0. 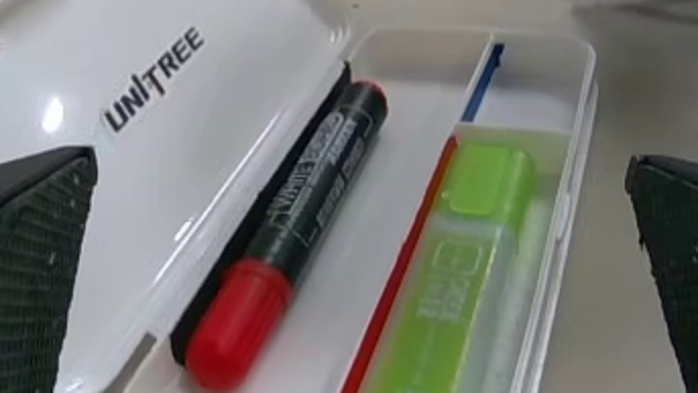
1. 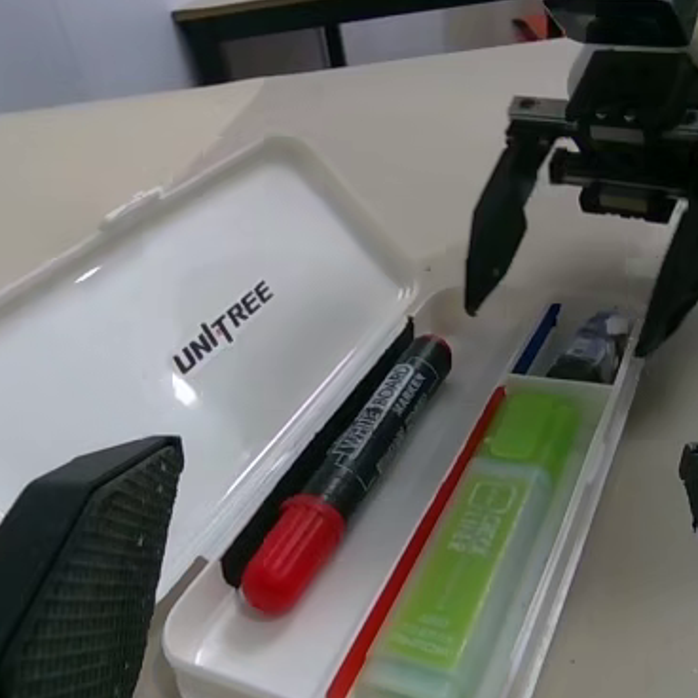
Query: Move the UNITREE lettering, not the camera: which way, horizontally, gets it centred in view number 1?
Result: right
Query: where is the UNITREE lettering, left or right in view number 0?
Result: left
